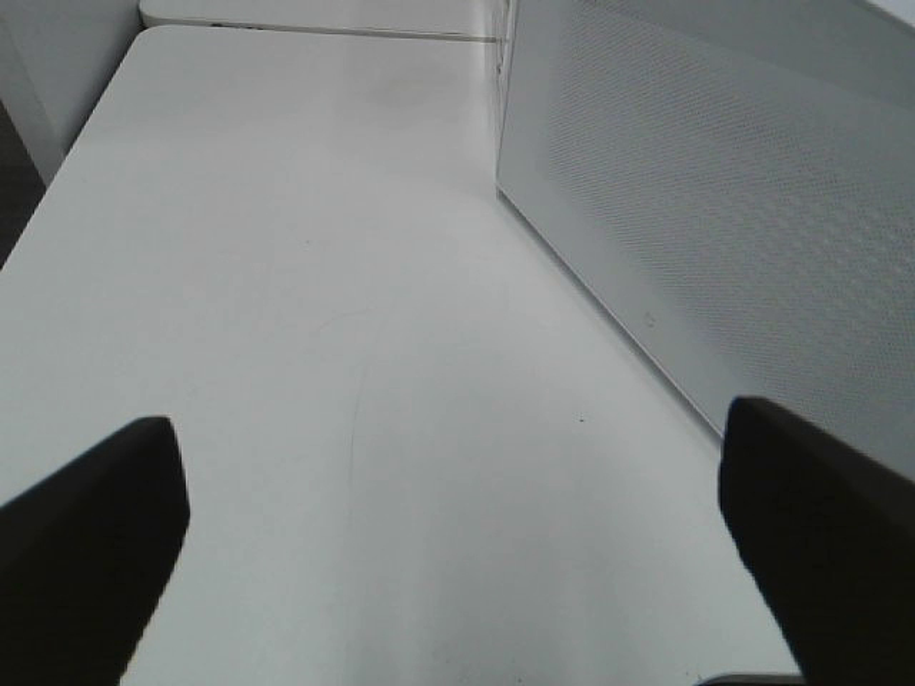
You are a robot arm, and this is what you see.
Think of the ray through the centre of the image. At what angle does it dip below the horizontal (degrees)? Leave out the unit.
52

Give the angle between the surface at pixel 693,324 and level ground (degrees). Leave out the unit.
87

